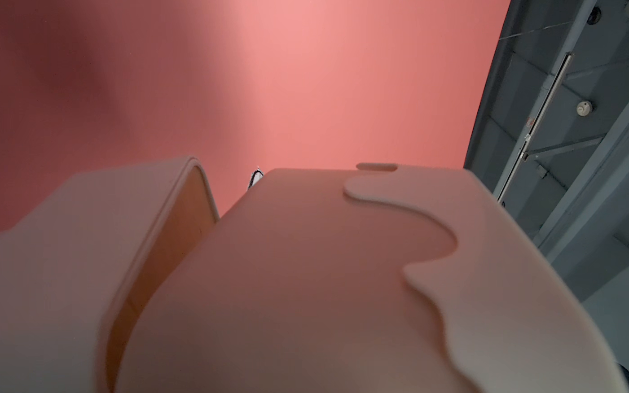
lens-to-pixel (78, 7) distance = 0.293 metres.
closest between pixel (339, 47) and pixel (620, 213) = Pixel (339, 47).
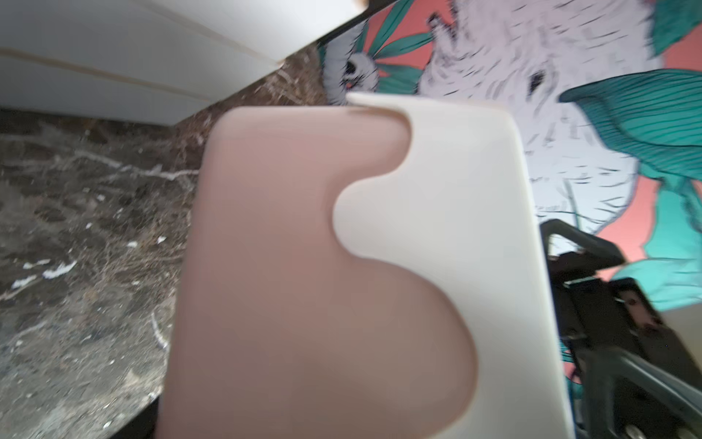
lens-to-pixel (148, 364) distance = 0.272 metres.
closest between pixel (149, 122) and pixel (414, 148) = Pixel (414, 148).
